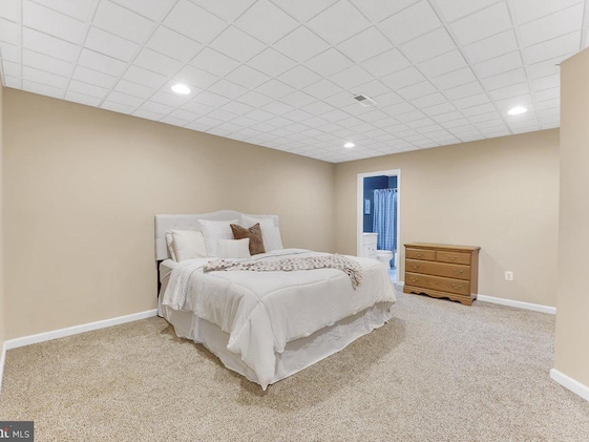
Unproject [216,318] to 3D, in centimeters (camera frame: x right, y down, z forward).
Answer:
(-64, 80, 239)

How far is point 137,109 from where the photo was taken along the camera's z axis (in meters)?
3.20

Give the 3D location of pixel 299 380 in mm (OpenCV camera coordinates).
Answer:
(39, 1190, 2169)

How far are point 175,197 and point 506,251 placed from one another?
459 cm

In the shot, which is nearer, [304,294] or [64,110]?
[304,294]

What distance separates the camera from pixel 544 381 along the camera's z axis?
2.13 metres

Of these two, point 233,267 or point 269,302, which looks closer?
point 269,302

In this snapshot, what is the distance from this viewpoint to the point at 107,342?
2.79 metres

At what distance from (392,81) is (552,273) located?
333 cm

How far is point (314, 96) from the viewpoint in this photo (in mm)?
2784

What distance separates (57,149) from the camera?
2.90 meters

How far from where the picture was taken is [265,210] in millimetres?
4848

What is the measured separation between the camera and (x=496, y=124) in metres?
3.56

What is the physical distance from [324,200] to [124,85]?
408 cm

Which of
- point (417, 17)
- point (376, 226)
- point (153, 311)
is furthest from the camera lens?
point (376, 226)

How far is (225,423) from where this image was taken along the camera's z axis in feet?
5.59

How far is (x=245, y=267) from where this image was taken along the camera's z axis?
9.54 ft

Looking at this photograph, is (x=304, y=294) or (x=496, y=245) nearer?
(x=304, y=294)

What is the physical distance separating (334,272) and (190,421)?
5.21 ft

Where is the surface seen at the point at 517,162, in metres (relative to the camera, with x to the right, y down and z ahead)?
(3.06, -0.81, 3.98)

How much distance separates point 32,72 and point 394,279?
598 cm

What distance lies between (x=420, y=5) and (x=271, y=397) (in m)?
2.54

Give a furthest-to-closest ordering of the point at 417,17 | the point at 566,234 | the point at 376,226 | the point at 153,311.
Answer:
1. the point at 376,226
2. the point at 153,311
3. the point at 566,234
4. the point at 417,17
